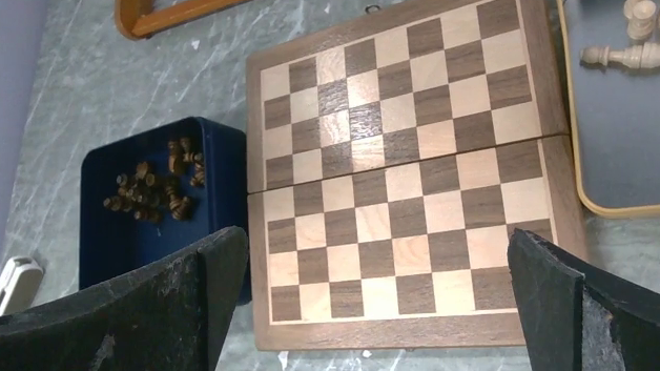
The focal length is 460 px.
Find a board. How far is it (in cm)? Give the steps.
Position in the image: (409, 130)
Edge pixels: (404, 3), (422, 346)
Size in the image = √((422 - 404)² + (346 - 3)²) = 343 px
Actual size ≈ 28.4 cm
Depth = focal length × actual size / size in the image = 460 × 28.4 / 343 = 38.1 cm
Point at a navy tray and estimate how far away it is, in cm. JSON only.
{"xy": [124, 243], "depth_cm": 51.6}
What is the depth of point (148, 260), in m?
0.512
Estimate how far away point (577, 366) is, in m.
0.095
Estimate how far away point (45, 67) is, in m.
0.659
